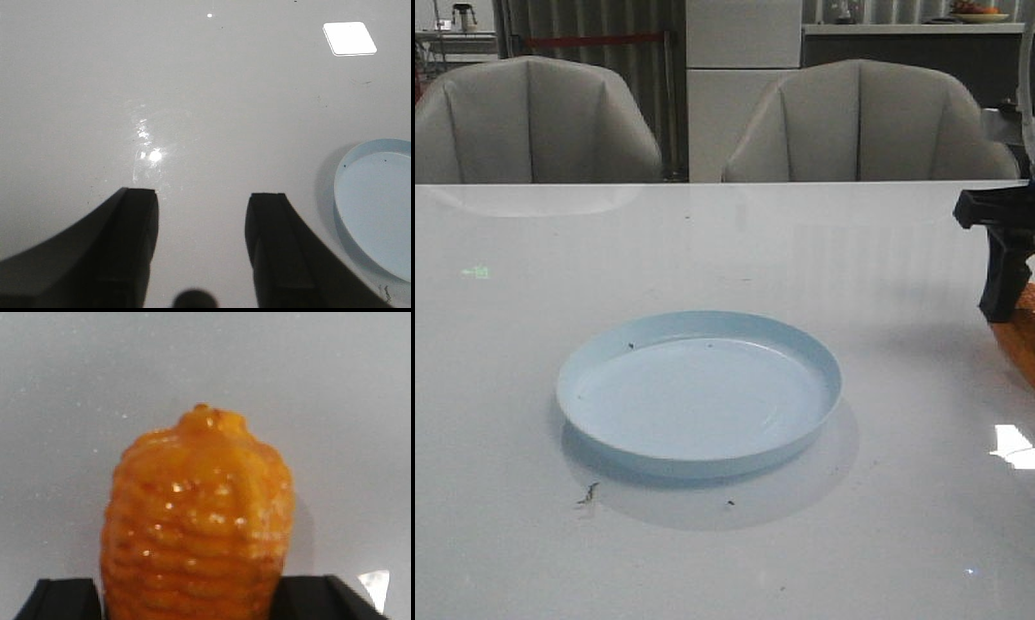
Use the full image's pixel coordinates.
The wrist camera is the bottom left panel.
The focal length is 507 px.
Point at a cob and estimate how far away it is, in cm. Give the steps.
Pixel: (194, 522)
Edge pixels: (100, 563), (275, 586)
Size in the image = √((275 - 100)² + (586 - 563)²) = 177 px
Physical size ≈ 3.7 cm
Distance from the camera = focal length · physical size / size in the image = 507 · 3.7 / 177 = 10.6 cm
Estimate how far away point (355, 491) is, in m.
0.145
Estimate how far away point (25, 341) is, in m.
0.151
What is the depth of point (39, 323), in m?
0.150
